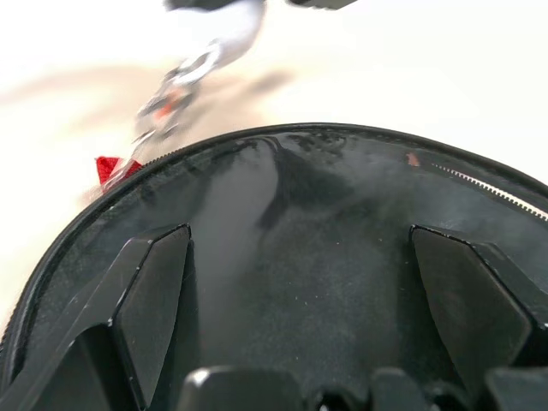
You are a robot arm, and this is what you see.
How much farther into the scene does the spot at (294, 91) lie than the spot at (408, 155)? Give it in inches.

1.8in

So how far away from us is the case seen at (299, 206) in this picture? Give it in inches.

4.6in

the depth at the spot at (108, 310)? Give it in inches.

2.3in

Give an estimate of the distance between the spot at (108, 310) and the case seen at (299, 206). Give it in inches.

2.8in

